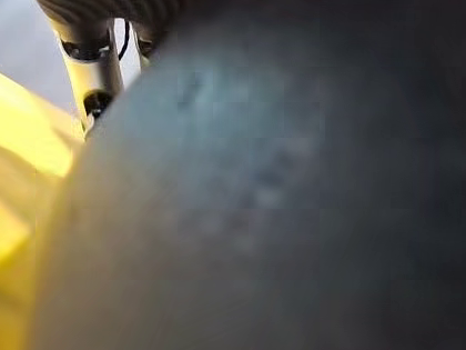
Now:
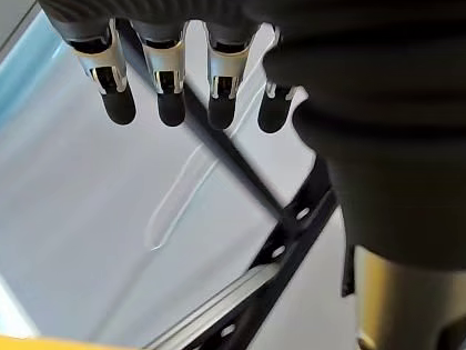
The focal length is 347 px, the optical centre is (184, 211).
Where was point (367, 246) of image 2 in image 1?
on the gripper
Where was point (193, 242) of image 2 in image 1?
hidden
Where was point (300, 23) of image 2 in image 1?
on the gripper
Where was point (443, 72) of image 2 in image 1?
on the gripper
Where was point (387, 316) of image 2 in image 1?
on the gripper
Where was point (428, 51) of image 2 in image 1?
on the gripper
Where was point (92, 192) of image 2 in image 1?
hidden
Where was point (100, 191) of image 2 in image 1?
hidden
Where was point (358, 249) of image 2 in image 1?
on the gripper
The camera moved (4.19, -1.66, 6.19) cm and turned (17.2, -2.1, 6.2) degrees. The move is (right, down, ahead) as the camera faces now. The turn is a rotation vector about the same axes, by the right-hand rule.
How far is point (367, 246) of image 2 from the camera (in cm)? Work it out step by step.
Same point in image 1: it moves with the camera, so can't triangulate
Depth ~ 8.1 cm
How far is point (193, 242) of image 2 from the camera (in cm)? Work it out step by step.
Same point in image 1: hidden, so can't triangulate
Depth ~ 87.4 cm
